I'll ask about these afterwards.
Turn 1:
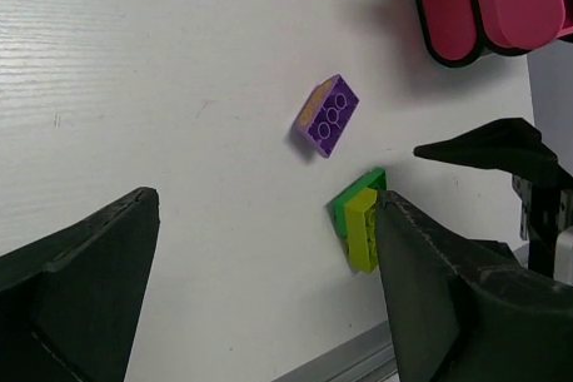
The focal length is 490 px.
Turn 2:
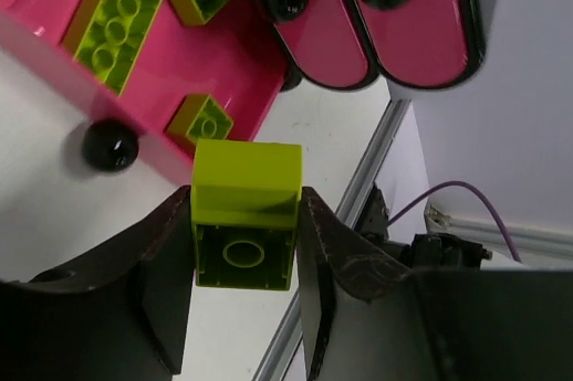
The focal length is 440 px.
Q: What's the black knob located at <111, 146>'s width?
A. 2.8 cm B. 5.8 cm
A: A
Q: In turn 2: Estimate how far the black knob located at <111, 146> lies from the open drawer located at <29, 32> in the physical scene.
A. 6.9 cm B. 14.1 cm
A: A
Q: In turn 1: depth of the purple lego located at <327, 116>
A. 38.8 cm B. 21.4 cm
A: A
